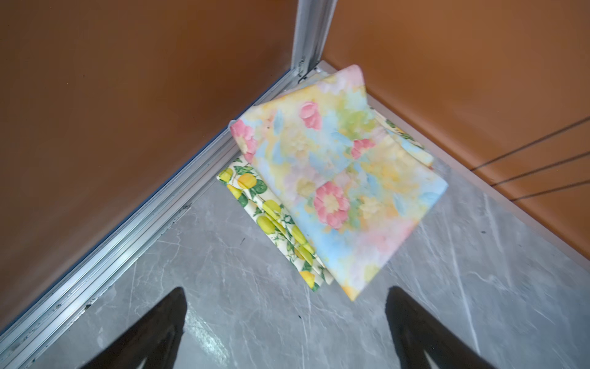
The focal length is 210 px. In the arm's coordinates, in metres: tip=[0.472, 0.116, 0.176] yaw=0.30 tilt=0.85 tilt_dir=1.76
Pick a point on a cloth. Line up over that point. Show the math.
Cloth: pixel (357, 192)
Where the gripper would land: (272, 279)
Offset right in the picture ≈ 0.097 m
Offset up in the picture ≈ 0.089 m
Picture right, in the arm's axes = (cos(yaw), sin(yaw)) = (cos(0.30), sin(0.30)) = (0.955, 0.296)
Picture up, in the arm's axes = (-sin(yaw), cos(yaw)) = (-0.296, 0.955)
Move = offset right × picture right + offset up × picture up = 0.097 × (0.955, 0.296) + 0.089 × (-0.296, 0.955) = (0.066, 0.114) m
Goal = tip + move = (0.472, 0.116) + (0.066, 0.114) = (0.538, 0.230) m
Length of the move = √(0.066² + 0.114²) = 0.132 m
Already lined up (within 0.02 m)? 0.132 ≥ 0.02, so no
